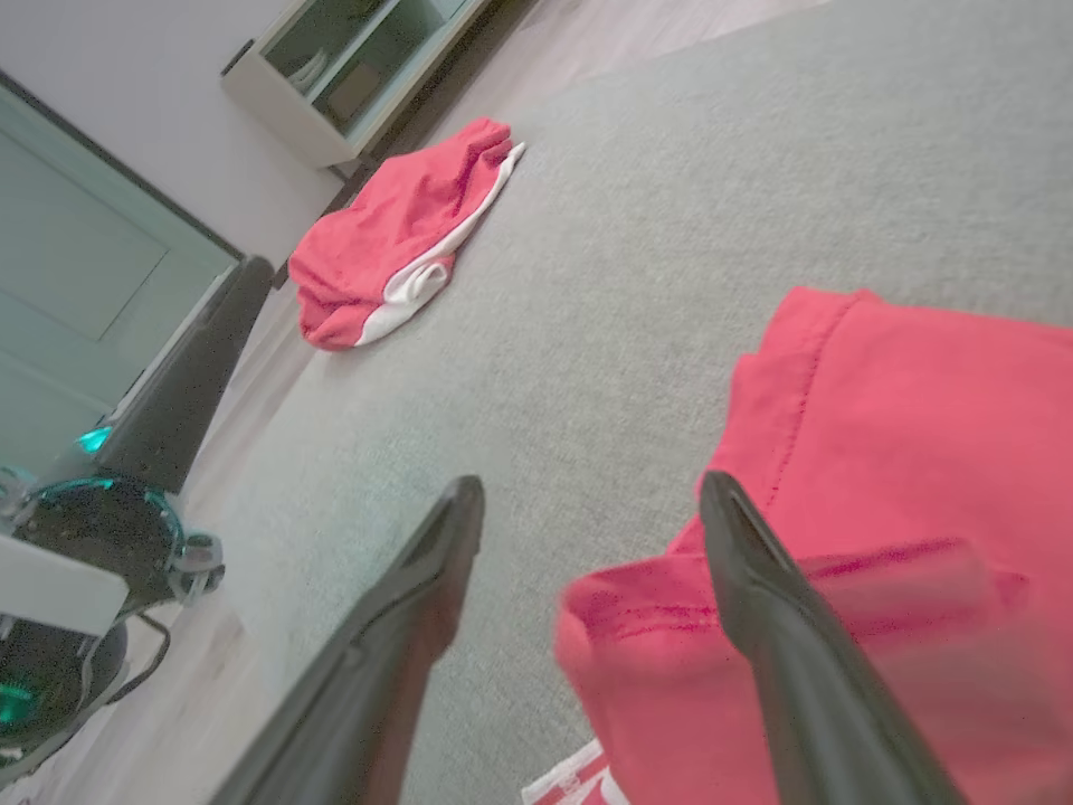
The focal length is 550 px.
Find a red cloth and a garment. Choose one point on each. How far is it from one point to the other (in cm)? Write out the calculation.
Red cloth: pixel (942, 437), depth ≈ 12.8 cm
Garment: pixel (371, 261), depth ≈ 38.8 cm
Offset across the image ≈ 26.8 cm
Depth offset = 38.8 - 12.8 = 26.0 cm
Straight-line distance = √(offset across the image² + depth offset²) = √(26.8² + 26.0²) = 37.3 cm
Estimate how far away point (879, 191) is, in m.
0.194
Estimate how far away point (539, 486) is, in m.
0.226
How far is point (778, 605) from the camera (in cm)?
7.7
